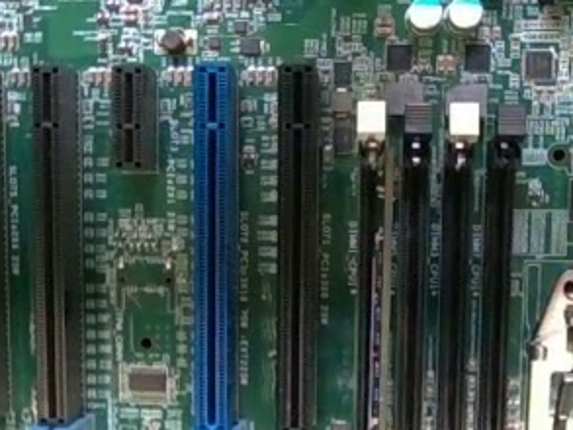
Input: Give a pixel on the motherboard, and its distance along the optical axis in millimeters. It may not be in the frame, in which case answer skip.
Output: <139, 301>, 201 millimeters
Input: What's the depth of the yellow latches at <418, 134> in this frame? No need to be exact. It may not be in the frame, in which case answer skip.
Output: skip
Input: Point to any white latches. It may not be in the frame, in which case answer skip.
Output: <370, 122>
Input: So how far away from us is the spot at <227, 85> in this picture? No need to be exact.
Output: 187 millimeters
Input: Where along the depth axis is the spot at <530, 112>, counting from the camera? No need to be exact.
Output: 186 millimeters
